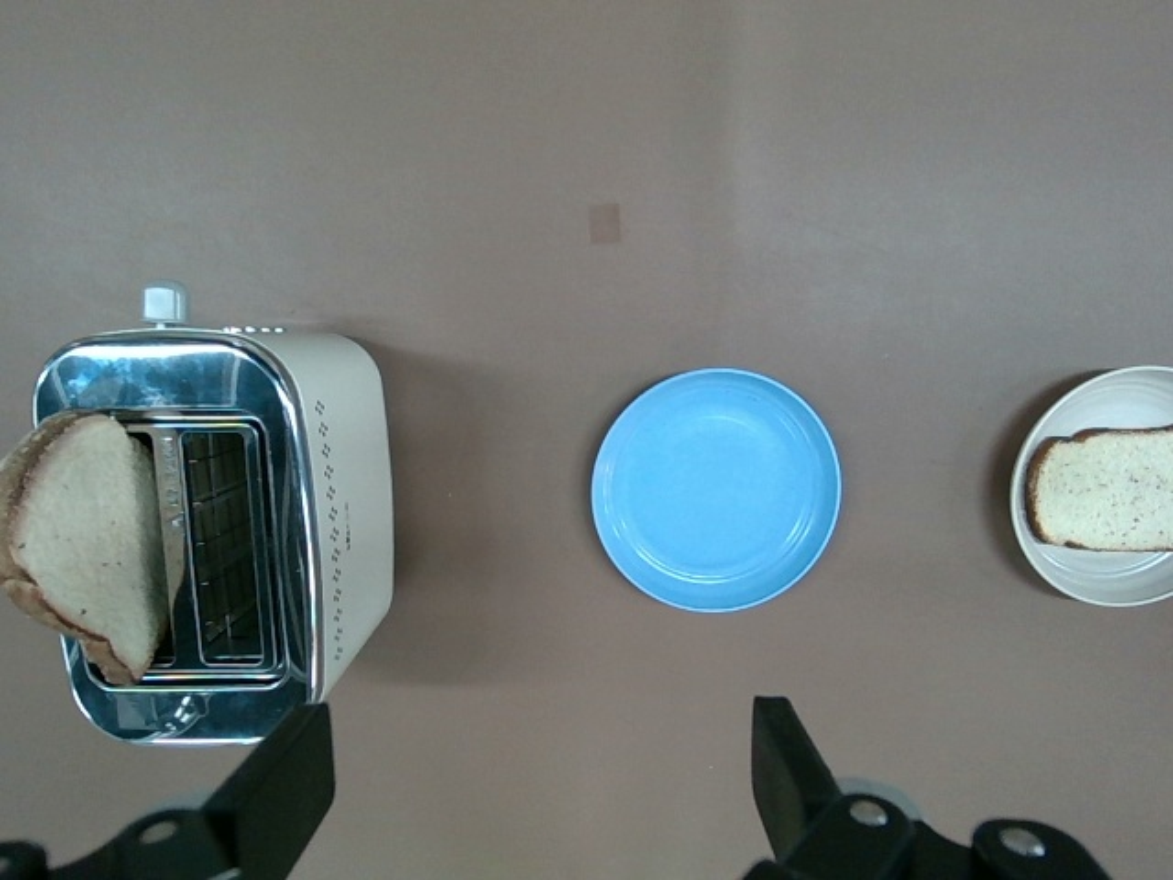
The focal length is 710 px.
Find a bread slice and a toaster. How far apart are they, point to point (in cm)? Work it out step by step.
Bread slice: pixel (79, 505), depth ≈ 36.1 cm
Toaster: pixel (259, 420), depth ≈ 39.3 cm
Gap across the image ≈ 9.0 cm
Depth gap = 39.3 - 36.1 = 3.2 cm
Total distance = √(gap across the image² + depth gap²) = √(9.0² + 3.2²) = 9.6 cm
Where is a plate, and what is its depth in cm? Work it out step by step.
Position in the image: (715, 484)
Edges: (592, 490), (840, 490)
Apparent span = 840 - 592 = 248 px
Real span ≈ 19.9 cm
Distance = focal length · real span / apparent span = 710 · 19.9 / 248 = 57.0 cm
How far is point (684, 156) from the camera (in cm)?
54.2
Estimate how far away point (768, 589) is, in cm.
58.3
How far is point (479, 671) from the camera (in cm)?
61.1
